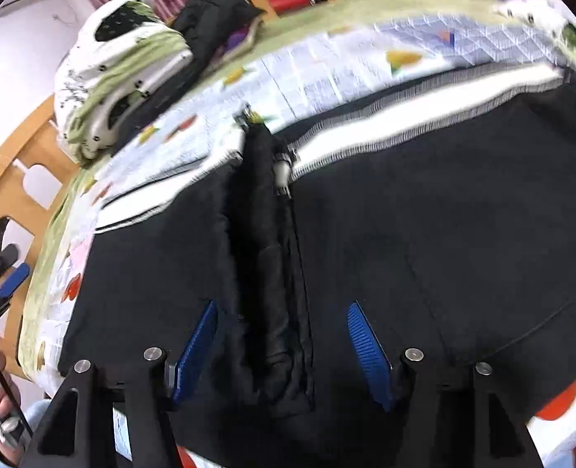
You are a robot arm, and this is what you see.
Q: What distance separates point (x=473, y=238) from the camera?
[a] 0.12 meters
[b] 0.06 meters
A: a
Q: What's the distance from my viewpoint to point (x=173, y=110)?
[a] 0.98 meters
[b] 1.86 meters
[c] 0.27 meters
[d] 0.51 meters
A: d
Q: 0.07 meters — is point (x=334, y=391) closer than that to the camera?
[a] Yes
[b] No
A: b
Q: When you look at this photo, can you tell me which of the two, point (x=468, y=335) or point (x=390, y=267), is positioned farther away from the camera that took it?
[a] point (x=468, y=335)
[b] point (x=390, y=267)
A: b
